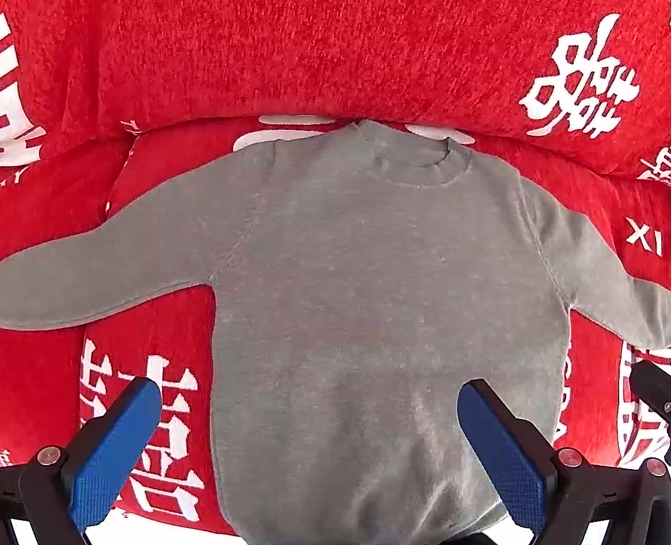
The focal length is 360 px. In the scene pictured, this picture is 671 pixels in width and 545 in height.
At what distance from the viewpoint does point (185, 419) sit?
0.331 m

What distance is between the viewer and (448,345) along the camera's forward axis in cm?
36.6

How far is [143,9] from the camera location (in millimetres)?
251

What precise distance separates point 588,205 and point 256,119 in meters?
0.544

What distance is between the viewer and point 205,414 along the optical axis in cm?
33.3

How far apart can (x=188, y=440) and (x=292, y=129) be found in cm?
41.1

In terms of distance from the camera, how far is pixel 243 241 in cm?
38.2

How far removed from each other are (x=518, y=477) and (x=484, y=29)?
38.8cm

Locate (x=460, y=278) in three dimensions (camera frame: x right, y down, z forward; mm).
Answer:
(145, 7, 392)

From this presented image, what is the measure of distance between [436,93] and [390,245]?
19.1cm

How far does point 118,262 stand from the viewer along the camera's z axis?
376 millimetres

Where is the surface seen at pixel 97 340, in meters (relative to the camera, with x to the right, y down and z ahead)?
(-0.289, 0.083, 0.355)

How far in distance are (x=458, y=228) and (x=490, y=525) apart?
15.83 inches

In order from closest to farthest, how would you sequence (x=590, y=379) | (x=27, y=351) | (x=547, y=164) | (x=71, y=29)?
1. (x=71, y=29)
2. (x=27, y=351)
3. (x=590, y=379)
4. (x=547, y=164)

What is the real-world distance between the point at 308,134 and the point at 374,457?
40.0 centimetres

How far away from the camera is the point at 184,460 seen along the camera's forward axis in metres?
0.324

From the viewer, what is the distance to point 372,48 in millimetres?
311

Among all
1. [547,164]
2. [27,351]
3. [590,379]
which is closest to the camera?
[27,351]

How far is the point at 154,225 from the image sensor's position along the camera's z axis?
389 millimetres

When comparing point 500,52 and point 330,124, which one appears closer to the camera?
point 500,52

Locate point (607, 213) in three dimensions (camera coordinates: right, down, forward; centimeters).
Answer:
(49.7, -10.7, 49.8)

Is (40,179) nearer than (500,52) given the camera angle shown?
No

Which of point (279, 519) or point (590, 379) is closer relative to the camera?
point (279, 519)
